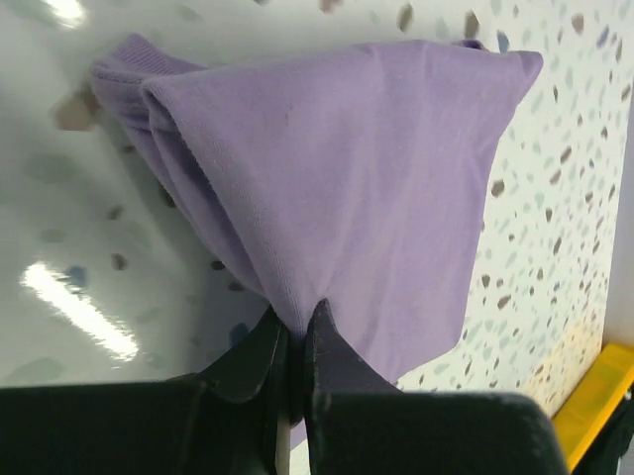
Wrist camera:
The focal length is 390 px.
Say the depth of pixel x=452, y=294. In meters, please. 0.293 meters
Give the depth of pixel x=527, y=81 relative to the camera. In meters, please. 0.266 meters
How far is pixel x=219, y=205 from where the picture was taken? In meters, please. 0.150 meters
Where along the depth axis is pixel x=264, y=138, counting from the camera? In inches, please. 6.0 inches
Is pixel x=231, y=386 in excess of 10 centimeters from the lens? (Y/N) N
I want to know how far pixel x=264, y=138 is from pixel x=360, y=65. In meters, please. 0.062 meters
